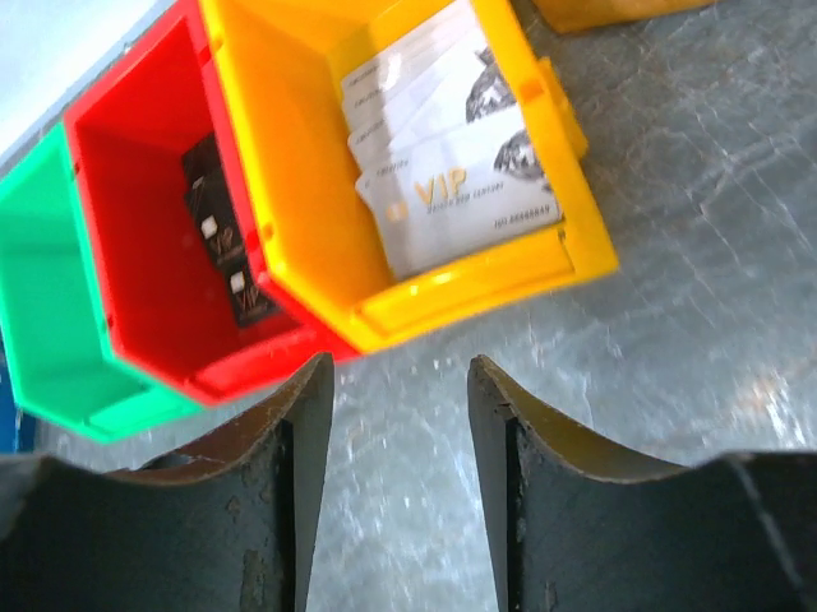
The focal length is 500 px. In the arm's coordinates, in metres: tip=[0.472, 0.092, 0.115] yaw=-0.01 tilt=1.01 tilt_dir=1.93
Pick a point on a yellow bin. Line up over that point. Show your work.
Yellow bin: pixel (464, 283)
Spot straight below the gripper: (509, 348)
Offset right in the picture ~ -0.003 m
Offset up in the picture ~ 0.029 m
Picture right, in the arm's axes = (cos(yaw), sin(yaw)) = (cos(-0.01), sin(-0.01)) = (1.000, -0.010)
Picture up, in the arm's axes = (-sin(yaw), cos(yaw)) = (0.010, 1.000)
Move = offset right * picture right + offset up * picture up = -0.003 * (1.000, -0.010) + 0.029 * (0.010, 1.000) = (-0.003, 0.029) m
Target = tip + move = (0.472, 0.092) + (-0.003, 0.029) = (0.469, 0.121) m
Distance to move = sqrt((-0.003)**2 + 0.029**2) = 0.029 m
Lined up before moving (within 0.02 m)? 0.029 >= 0.02, so no
